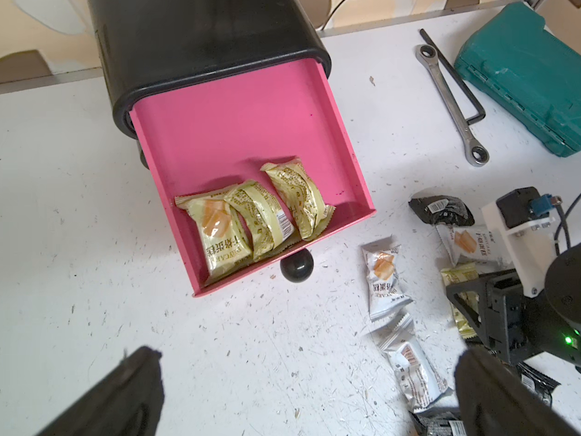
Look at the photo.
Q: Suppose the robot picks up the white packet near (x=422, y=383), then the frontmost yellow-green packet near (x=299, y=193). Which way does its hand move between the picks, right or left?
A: left
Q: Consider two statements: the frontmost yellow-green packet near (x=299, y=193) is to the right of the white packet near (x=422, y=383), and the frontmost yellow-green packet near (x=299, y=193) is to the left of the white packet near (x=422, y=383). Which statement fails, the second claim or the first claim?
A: the first claim
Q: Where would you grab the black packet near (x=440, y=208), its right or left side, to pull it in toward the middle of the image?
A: left
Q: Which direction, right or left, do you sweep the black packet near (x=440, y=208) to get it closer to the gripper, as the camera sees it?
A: left
